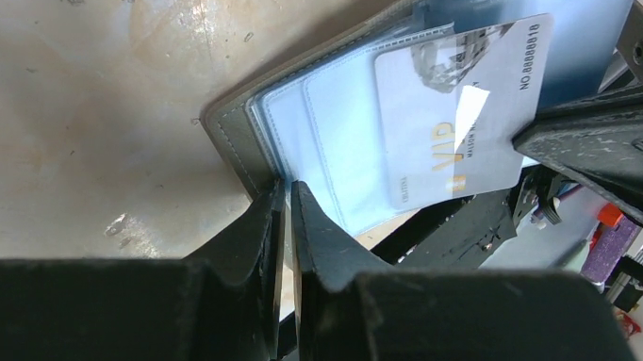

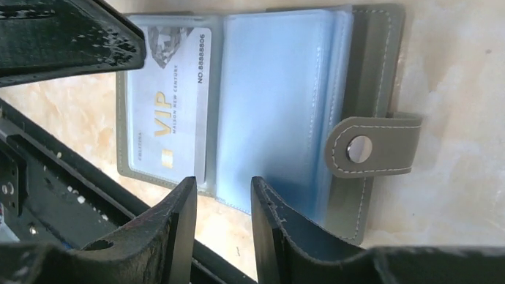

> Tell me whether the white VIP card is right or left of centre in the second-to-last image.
right
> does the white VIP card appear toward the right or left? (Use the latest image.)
left
